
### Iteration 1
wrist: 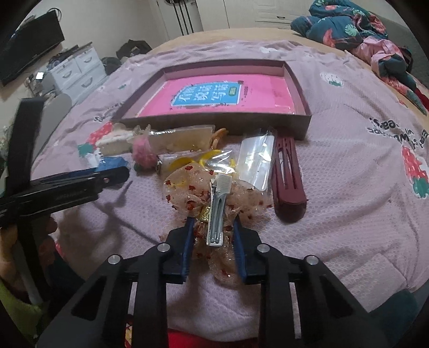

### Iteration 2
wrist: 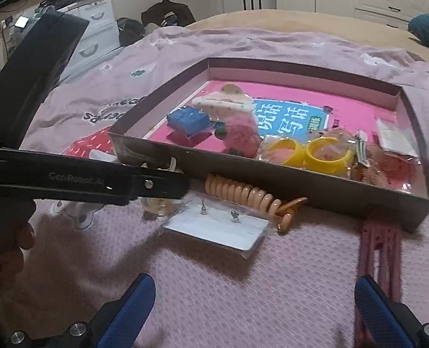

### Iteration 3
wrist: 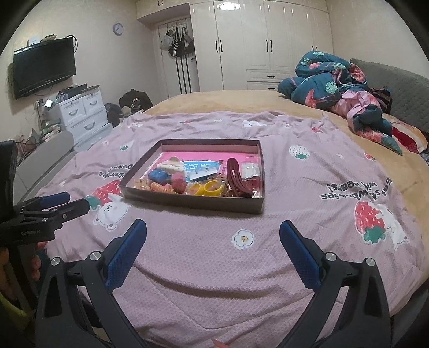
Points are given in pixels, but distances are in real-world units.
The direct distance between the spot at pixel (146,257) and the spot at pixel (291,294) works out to 8.4 in.
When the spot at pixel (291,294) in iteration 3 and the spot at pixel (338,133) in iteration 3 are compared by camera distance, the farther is the spot at pixel (338,133) in iteration 3.
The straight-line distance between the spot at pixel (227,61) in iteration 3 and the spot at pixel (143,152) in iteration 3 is 97.6 in.
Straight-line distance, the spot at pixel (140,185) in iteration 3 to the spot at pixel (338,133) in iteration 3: 28.4 in.
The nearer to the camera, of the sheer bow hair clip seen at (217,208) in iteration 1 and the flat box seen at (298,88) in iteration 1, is the sheer bow hair clip.
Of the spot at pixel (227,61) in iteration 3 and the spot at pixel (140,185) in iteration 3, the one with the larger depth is the spot at pixel (227,61) in iteration 3.
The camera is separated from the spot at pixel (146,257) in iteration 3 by 8.6 in.
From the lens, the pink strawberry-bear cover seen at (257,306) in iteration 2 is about 5.1 in away.
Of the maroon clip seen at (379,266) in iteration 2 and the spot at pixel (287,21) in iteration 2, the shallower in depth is the maroon clip seen at (379,266) in iteration 2.
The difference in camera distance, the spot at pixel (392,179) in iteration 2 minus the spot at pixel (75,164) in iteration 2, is 3.0 in.
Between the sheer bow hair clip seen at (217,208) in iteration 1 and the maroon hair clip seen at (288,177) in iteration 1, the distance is 3.3 in.
